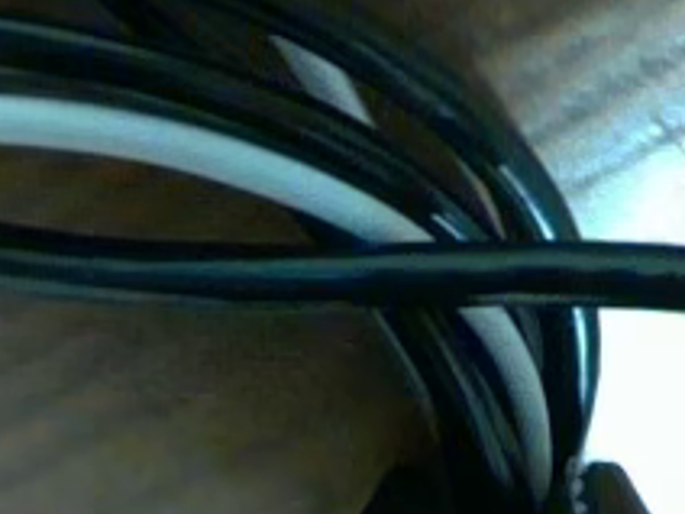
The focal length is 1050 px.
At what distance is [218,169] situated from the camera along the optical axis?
8.0cm

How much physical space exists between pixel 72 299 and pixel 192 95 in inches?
0.75

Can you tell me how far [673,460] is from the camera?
0.100 meters

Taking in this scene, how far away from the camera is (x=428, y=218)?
0.273 feet

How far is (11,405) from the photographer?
0.315 feet

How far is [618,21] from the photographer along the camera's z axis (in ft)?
0.269

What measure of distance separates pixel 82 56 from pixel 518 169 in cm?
3.4

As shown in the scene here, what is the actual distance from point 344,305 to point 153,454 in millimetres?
25

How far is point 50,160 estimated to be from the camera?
0.087 meters

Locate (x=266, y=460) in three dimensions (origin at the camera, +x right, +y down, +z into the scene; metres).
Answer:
(-0.006, 0.018, 0.099)

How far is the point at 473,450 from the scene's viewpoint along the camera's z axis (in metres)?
0.092

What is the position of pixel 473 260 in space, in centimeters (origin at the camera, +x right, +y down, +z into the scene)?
(1.0, 0.0, 8.2)

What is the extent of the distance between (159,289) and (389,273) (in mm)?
18

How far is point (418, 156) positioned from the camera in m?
0.086

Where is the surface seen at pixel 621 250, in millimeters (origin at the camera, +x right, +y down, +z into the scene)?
(22, 0, 82)

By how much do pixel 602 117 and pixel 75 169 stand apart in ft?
0.140

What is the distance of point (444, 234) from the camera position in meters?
0.084
